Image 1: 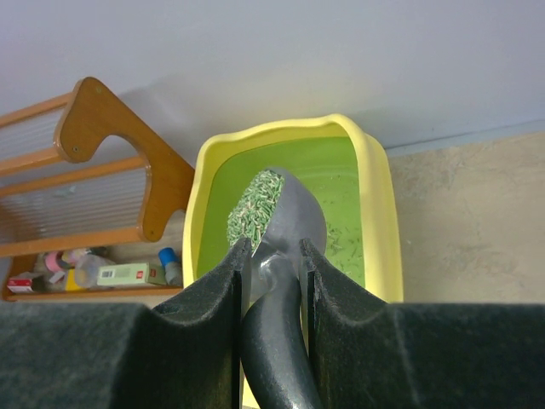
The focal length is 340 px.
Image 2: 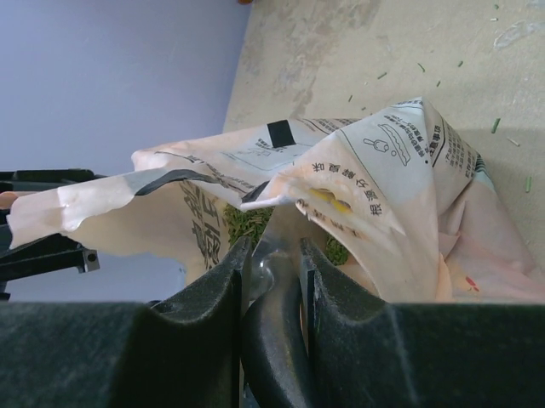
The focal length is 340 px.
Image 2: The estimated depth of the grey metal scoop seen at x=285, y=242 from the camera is 15.5 cm.
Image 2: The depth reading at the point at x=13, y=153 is 56.9 cm.
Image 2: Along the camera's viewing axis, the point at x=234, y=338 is 8.7 cm out.
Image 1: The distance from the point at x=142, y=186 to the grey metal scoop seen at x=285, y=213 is 42.2 cm.
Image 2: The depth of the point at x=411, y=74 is 29.2 cm.
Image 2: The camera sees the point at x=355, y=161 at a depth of 15.8 cm.
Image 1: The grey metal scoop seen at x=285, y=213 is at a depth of 16.2 cm.
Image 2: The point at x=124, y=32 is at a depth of 58.8 cm.
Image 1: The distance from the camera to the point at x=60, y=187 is 57.8 cm.
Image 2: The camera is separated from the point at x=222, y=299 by 8.0 cm.
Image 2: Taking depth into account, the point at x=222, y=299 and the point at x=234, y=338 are 1.5 cm apart.
